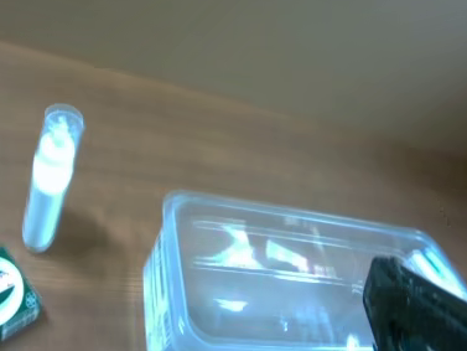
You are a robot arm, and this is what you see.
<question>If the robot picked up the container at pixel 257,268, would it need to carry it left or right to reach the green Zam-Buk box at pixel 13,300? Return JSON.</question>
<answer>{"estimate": "left"}</answer>
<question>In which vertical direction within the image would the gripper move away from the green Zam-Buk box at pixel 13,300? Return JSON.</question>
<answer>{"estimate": "up"}</answer>
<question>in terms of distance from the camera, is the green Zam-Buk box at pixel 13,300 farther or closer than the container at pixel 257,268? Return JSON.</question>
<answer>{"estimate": "closer"}</answer>
